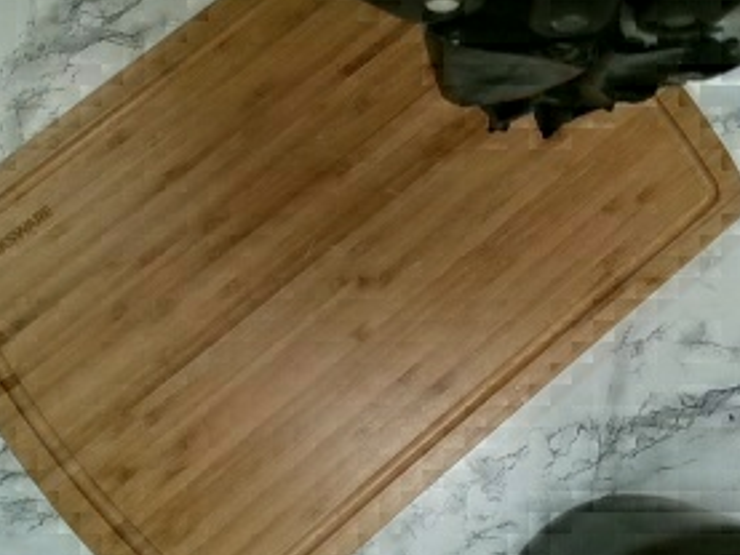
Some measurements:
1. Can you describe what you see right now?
I see a brown wooden cutting board lying on a white marble-patterned surface, with a black gripper at the top of the view and a dark curved object at the bottom right.
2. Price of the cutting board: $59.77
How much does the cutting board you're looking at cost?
The cutting board costs $59.77.
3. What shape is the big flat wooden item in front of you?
Rectangular with rounded corners
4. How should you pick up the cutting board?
Grip it firmly by an edge and keep it level as you lift.
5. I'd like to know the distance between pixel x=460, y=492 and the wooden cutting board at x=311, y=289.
140 mm
